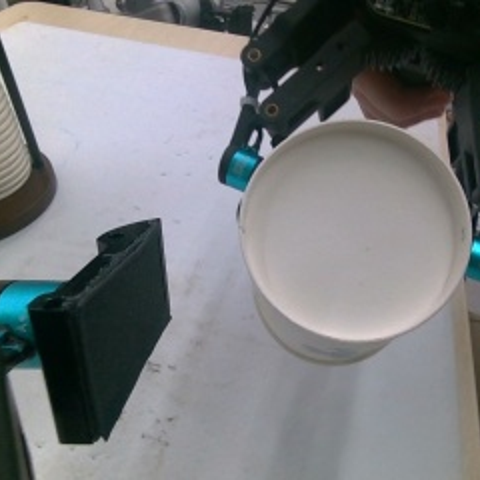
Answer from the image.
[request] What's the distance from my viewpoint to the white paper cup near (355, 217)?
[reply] approximately 10.7 cm
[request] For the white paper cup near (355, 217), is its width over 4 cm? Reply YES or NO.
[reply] YES
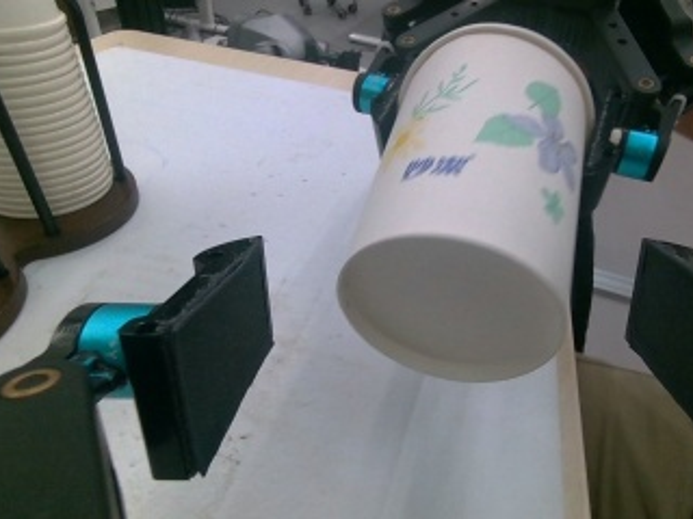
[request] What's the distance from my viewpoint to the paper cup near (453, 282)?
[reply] approximately 10.5 cm
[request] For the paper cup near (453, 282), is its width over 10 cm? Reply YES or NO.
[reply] NO
